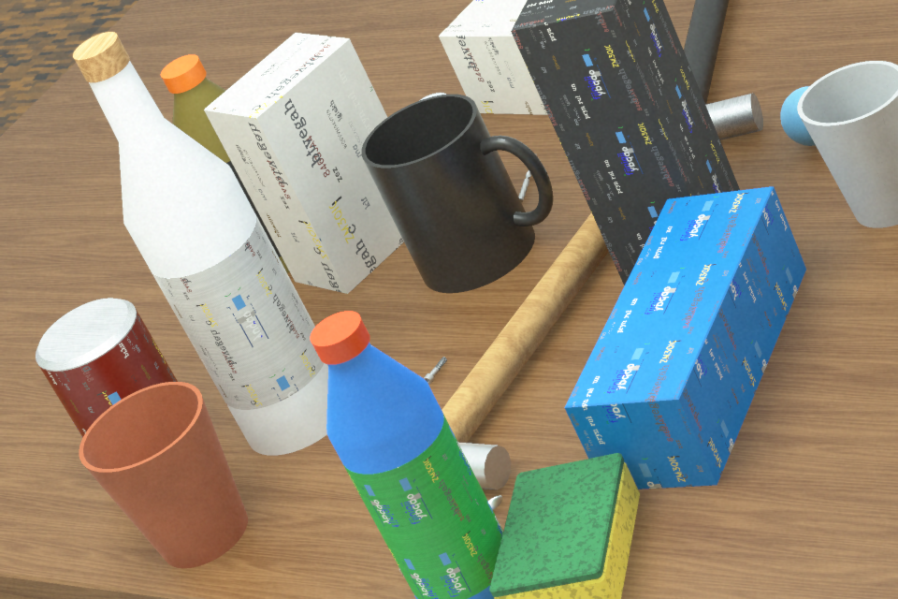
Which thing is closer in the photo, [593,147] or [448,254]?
[593,147]

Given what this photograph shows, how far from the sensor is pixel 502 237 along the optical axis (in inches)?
66.48

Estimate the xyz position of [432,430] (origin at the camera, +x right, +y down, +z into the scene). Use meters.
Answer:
(-0.009, 0.072, 1.356)

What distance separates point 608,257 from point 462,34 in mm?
277

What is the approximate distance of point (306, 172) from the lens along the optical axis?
1.720 metres

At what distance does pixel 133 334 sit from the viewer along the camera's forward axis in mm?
1623

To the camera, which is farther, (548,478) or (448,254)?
(448,254)

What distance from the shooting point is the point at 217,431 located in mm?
1683

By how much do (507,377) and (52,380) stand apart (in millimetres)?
303

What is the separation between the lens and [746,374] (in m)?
1.466

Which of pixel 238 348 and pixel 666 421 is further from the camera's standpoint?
pixel 238 348

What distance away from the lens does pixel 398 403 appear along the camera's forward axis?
1.343m

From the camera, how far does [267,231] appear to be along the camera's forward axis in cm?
180.4

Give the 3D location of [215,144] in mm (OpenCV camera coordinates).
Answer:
(-167, -111, 1763)

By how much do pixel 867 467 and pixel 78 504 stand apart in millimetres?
573

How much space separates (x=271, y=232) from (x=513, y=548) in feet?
1.519

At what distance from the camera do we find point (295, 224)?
1.747 meters
